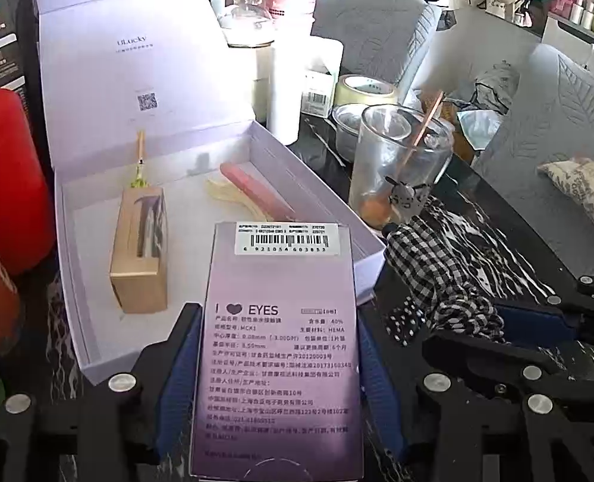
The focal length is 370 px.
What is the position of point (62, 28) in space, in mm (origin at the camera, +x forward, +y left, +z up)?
(306, 272, 245)

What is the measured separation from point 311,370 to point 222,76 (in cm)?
35.9

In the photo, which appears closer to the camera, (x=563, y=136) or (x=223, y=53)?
(x=223, y=53)

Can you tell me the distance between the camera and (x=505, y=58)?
1.745 meters

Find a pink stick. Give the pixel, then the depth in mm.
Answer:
(257, 190), 326 mm

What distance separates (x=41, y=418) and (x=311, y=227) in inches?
4.19

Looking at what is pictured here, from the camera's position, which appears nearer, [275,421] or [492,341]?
[275,421]

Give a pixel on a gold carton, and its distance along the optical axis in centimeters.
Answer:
(141,256), 24.3 centimeters

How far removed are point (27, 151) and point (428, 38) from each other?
25.41 inches

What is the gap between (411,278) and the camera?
15.0 cm

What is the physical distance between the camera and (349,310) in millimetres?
117

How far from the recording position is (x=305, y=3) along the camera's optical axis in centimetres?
47.7

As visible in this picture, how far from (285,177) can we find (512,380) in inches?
11.47

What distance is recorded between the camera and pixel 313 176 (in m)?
0.320

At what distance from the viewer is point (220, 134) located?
371 mm

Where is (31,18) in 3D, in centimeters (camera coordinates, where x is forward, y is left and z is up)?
(24.5, 26.9, 22.4)

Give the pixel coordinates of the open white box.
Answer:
(81, 291)

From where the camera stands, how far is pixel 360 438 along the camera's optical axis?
0.097 m

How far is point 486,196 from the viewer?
1.414 ft

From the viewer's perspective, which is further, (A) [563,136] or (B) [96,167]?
(A) [563,136]
